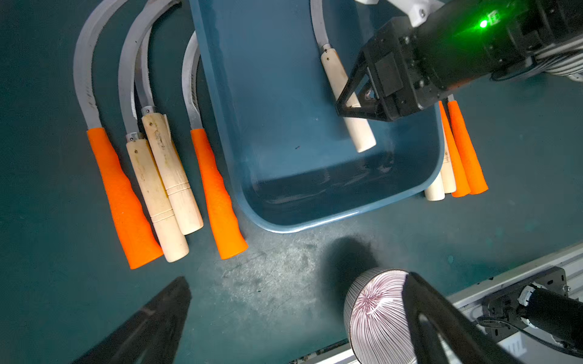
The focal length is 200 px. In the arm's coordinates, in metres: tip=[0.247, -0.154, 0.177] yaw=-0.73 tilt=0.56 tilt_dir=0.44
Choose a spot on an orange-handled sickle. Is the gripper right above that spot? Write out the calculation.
Orange-handled sickle: pixel (142, 249)
Where the gripper would land: (257, 225)
Gap right in the image ≈ -0.122 m
Gap up in the image ≈ -0.015 m
Image right, in the arm's axes = (cos(yaw), sin(yaw)) = (cos(-0.73), sin(-0.73)) = (0.745, -0.667)
Image up, in the arm's axes = (-sin(yaw), cos(yaw)) = (0.667, 0.745)
Move = gap right × image right + gap up × image up = -0.122 × (0.745, -0.667) + (-0.015) × (0.667, 0.745) = (-0.101, 0.070) m
Goal = tip + move = (0.247, -0.154) + (-0.101, 0.070) = (0.146, -0.084) m
Length of the move = √((-0.101)² + 0.070²) = 0.123 m
Lined up (within 0.02 m)? 0.123 ≥ 0.02, so no
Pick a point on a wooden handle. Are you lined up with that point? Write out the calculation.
Wooden handle: pixel (155, 122)
Where the gripper would land: (257, 225)
Gap right in the image ≈ -0.112 m
Gap up in the image ≈ 0.112 m
Image right, in the arm's axes = (cos(yaw), sin(yaw)) = (cos(-0.73), sin(-0.73)) = (0.745, -0.667)
Image up, in the arm's axes = (-sin(yaw), cos(yaw)) = (0.667, 0.745)
Move = gap right × image right + gap up × image up = -0.112 × (0.745, -0.667) + 0.112 × (0.667, 0.745) = (-0.009, 0.158) m
Goal = tip + move = (0.247, -0.154) + (-0.009, 0.158) = (0.238, 0.004) m
Length of the move = √((-0.009)² + 0.158²) = 0.158 m
Lined up (within 0.02 m)? 0.158 ≥ 0.02, so no
